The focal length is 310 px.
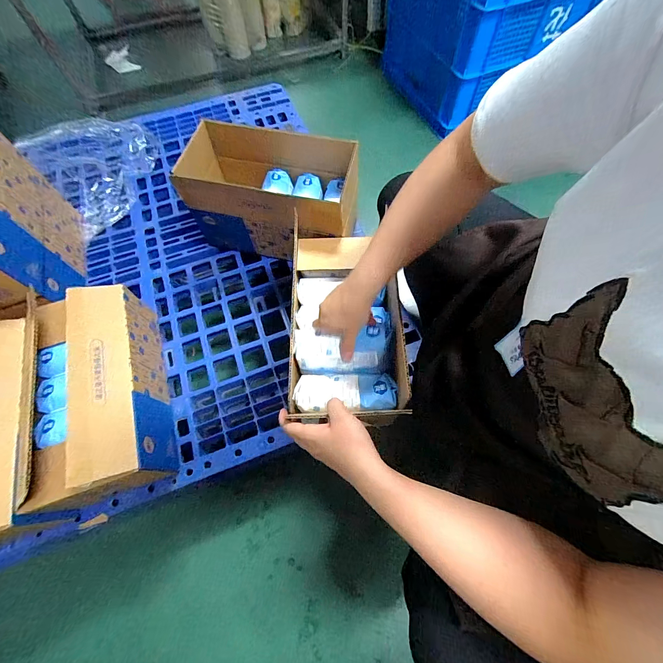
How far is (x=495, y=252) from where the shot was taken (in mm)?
472

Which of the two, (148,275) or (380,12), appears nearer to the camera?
(148,275)

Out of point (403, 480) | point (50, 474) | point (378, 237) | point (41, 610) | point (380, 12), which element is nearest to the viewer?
point (403, 480)

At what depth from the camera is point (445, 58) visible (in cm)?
93.0

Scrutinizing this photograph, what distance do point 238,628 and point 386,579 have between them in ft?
0.92

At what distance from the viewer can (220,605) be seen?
1.877 feet

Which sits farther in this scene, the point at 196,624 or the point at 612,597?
the point at 196,624

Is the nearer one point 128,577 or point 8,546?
point 8,546

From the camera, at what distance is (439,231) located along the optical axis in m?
0.37

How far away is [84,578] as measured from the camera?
0.57 metres

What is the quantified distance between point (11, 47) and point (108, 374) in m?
1.23

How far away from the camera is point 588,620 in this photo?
217 millimetres

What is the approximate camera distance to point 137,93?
116.0cm

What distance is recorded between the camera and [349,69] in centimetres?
117.1

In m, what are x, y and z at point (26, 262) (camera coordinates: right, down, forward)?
(-0.538, -0.121, 0.547)

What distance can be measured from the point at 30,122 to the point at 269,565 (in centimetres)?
158.8

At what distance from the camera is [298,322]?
1.782ft

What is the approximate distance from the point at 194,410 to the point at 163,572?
12.50 inches

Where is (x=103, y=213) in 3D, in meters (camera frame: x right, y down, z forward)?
(-0.572, -0.296, 0.778)

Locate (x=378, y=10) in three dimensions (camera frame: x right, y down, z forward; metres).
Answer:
(0.167, -1.141, 1.104)

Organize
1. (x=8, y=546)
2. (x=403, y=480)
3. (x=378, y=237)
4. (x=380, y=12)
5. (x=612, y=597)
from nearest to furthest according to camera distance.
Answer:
(x=612, y=597) < (x=403, y=480) < (x=378, y=237) < (x=8, y=546) < (x=380, y=12)

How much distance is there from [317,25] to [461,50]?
75.6 cm

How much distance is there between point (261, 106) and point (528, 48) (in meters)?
0.83
